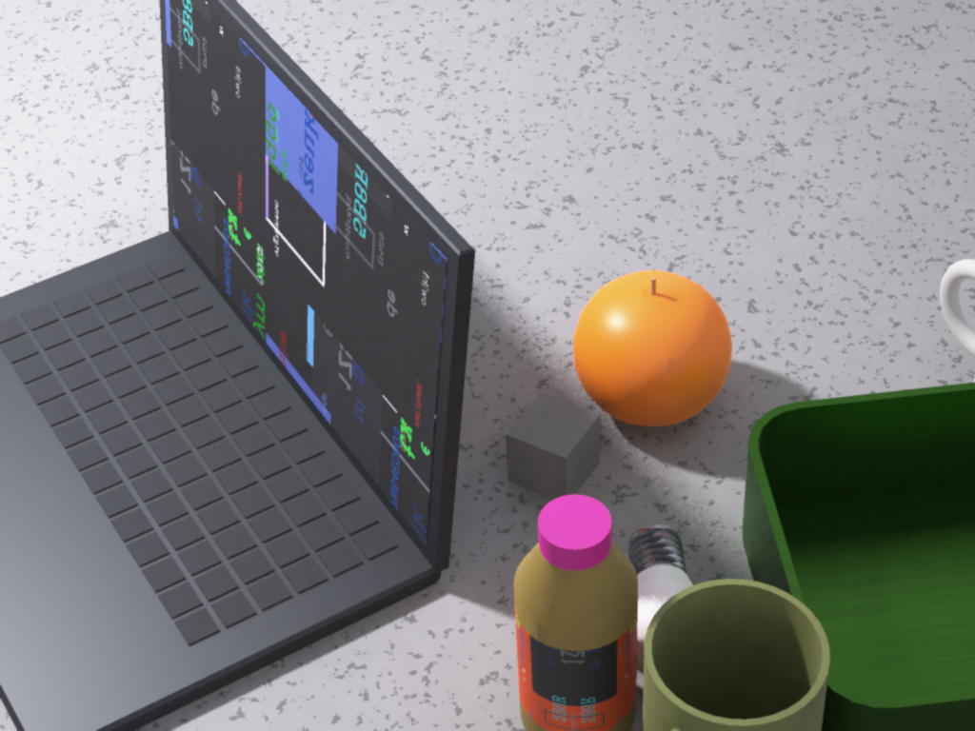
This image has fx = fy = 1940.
how far behind the bottle at (576,622), depth-wise, is the block at (552,447)?
Answer:
15.3 cm
What's the camera depth reading for the laptop at (228,403)?
Answer:
101.5 cm
Is the point at (427,6) or the point at (711,662) the nearer one?
Answer:
the point at (711,662)
Which is the closer of the two, the point at (527,565) or the point at (891,36)?
Answer:
the point at (527,565)
